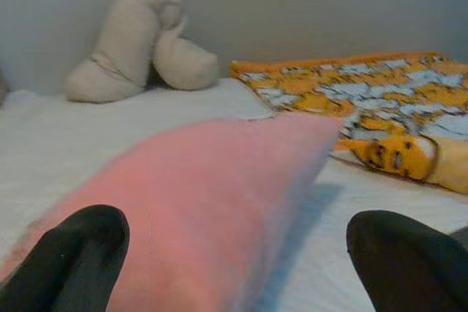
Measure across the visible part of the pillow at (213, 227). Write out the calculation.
Real size ~ 17.9 cm
Endpoints: (109, 163), (273, 264)
Size in pixels = sqrt((273 - 109)**2 + (264 - 163)**2) = 193 px
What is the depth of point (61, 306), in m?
0.06
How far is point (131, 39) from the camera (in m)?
1.04
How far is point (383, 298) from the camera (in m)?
0.09
